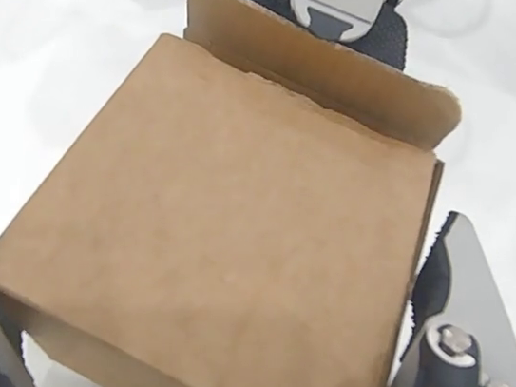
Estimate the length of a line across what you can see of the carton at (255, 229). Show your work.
Actual span ≈ 8.3 cm
Endpoints: (80, 135), (403, 308)
Span in the image = √((403 − 80)² + (308 − 135)²) = 366 px
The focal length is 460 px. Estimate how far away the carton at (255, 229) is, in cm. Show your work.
Depth = focal length × actual span / span in the image = 460 × 8.3 / 366 = 10.4 cm
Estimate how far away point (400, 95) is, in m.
0.116
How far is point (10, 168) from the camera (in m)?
0.190
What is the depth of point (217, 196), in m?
0.103
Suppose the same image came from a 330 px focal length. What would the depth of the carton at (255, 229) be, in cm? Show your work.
Depth = focal length × actual span / span in the image = 330 × 8.3 / 366 = 7.5 cm
